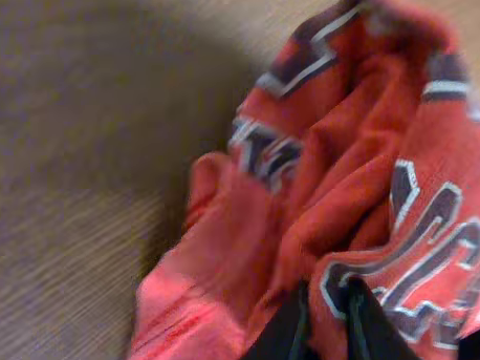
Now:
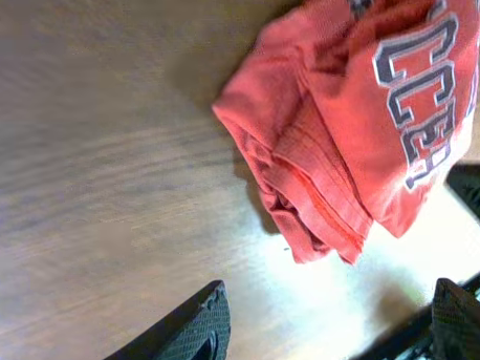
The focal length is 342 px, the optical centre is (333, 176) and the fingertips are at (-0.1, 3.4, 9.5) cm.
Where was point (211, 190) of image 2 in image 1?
out of view
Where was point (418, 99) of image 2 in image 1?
[436, 284]
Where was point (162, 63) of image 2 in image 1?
out of view
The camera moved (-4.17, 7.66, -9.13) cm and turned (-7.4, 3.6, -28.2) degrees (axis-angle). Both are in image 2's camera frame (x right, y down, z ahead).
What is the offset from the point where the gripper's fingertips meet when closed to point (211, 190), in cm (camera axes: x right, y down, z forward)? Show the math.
Same point in image 1: out of view, so can't triangulate
Depth: about 22.8 cm
Right of the camera = (x - centre x) * depth / focal length = (211 - 333) * 22.8 / 342 = -8.1 cm
Down from the camera = (y - centre y) * depth / focal length = (190 - 176) * 22.8 / 342 = 0.9 cm
From the fingertips = (right, down, depth) - fingertips = (-8.1, 0.9, 22.8) - (-0.1, 3.4, 9.5) = (-8.0, -2.5, 13.3) cm
Would closing now pinch that exact spot? no
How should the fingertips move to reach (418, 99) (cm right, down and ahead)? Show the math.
Same point in image 1: (436, 284)
Lens distortion: small
Corrected for the turn = (436, 284) rotated by (7.4, -3.6, 28.2) degrees = (361, 266)
Shift in y = 266 - 99 = 167 px
Pixels from centre = 266 - 176 = 90 px
Depth = (focal length * move down - pixels from centre * move ahead) / shift = (342 * 7.66 - 90 * (-9.13)) / 167 = (2619.72 - (-821.7)) / 167 = 3441.42 / 167 = 20.6 cm
Right of the camera = (x - centre x) * depth / focal length = (418 - 333) * 20.6 / 342 = 5.1 cm
Down from the camera = (y - centre y) * depth / focal length = (99 - 176) * 20.6 / 342 = -4.6 cm
From the fingertips = (right, down, depth) - fingertips = (5.1, -4.6, 20.6) - (-0.1, 3.4, 9.5) = (5.2, -8.0, 11.1) cm
Would closing now pinch that exact spot? no
